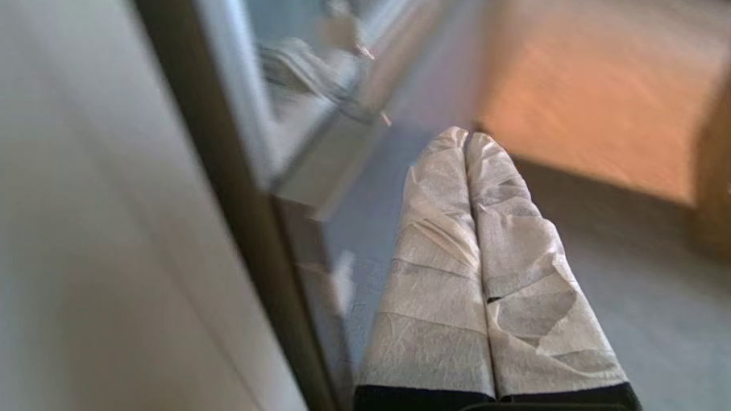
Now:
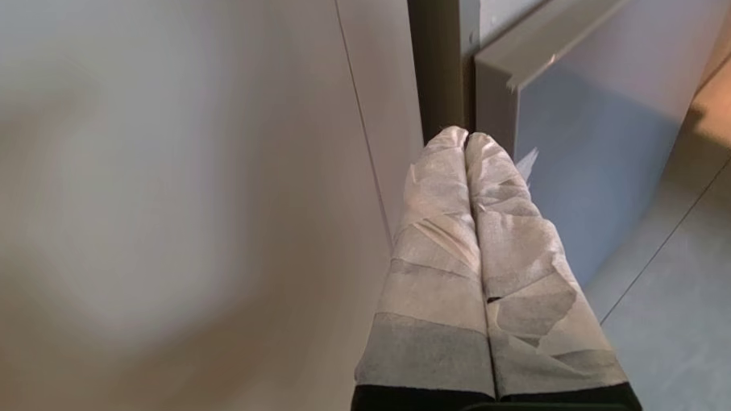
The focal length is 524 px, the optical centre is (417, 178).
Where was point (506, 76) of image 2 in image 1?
[311, 209]
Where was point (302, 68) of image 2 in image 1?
[109, 272]
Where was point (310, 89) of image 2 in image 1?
[121, 285]
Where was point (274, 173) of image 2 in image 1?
[101, 372]
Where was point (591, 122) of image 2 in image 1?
[392, 202]
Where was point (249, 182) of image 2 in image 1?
[76, 392]
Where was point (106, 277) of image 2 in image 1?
out of view
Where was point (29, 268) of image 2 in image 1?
out of view
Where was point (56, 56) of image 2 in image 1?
out of view
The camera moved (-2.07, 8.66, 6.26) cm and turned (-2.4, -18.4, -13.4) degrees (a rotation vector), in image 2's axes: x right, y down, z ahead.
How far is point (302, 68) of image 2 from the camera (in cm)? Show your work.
Same point in image 1: (109, 272)
Lens distortion: small
With the camera's turn undone = (109, 272) rotated by (2.4, 18.4, 13.4) degrees = (296, 193)
Disparity in y = 193 - 68 = 125 px
Pixels from centre = 193 - 178 = 15 px
Depth = (focal length * move down - pixels from centre * move ahead) / disparity = (524 * 8.66 - 15 * 6.26) / 125 = (4537.84 - 93.9) / 125 = 4443.94 / 125 = 35.6 cm
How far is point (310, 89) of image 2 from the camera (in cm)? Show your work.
Same point in image 1: (121, 285)
Lens distortion: small
With the camera's turn undone = (121, 285) rotated by (2.4, 18.4, 13.4) degrees = (303, 207)
Disparity in y = 207 - 89 = 118 px
Pixels from centre = 207 - 178 = 29 px
Depth = (focal length * move down - pixels from centre * move ahead) / disparity = (524 * 8.66 - 29 * 6.26) / 118 = (4537.84 - 181.54) / 118 = 4356.3 / 118 = 36.9 cm
